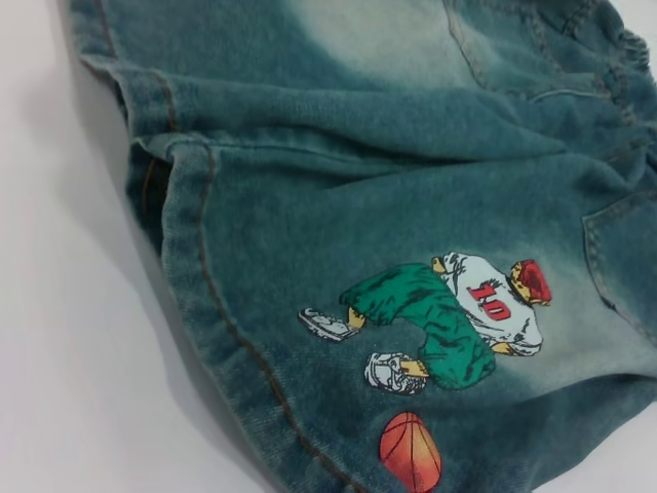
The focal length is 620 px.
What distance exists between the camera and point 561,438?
0.265m

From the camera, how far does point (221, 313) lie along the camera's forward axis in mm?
209

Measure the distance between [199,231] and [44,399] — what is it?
0.071 m

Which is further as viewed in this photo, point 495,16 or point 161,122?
point 495,16

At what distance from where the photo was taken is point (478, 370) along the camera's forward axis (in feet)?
0.802

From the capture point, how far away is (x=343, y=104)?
258mm

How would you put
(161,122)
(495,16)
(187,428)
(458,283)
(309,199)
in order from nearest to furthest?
(187,428) → (161,122) → (309,199) → (458,283) → (495,16)

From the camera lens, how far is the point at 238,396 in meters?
0.197

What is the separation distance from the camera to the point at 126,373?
7.38 inches

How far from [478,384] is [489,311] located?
0.056 meters

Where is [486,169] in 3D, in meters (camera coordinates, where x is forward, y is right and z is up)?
(0.321, 0.084, 0.041)

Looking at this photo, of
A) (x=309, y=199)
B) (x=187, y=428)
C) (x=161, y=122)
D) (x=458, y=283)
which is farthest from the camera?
(x=458, y=283)

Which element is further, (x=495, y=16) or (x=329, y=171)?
(x=495, y=16)

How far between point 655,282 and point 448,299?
189mm

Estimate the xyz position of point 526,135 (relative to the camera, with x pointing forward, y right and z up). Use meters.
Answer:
(0.345, 0.112, 0.063)

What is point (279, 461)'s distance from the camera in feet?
0.642

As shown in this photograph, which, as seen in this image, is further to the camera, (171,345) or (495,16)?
(495,16)

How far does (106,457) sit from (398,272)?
5.50 inches

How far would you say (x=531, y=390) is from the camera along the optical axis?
25.5cm

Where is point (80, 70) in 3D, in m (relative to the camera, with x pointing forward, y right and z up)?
(0.235, -0.090, 0.067)

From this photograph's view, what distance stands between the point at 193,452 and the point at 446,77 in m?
0.278

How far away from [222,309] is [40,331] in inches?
2.19

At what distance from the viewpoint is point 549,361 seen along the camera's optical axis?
0.280 metres
